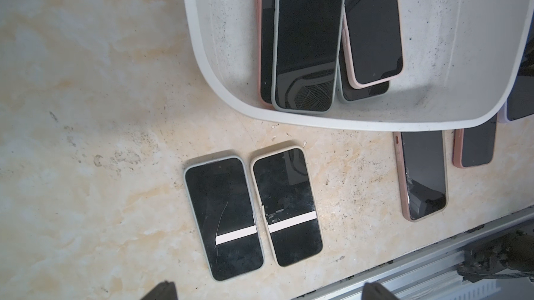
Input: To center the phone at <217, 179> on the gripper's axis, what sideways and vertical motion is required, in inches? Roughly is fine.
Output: 2 in to the left, then 1 in down
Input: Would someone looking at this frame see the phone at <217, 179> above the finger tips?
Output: yes
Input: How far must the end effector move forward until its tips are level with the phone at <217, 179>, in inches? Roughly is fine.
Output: 6 in
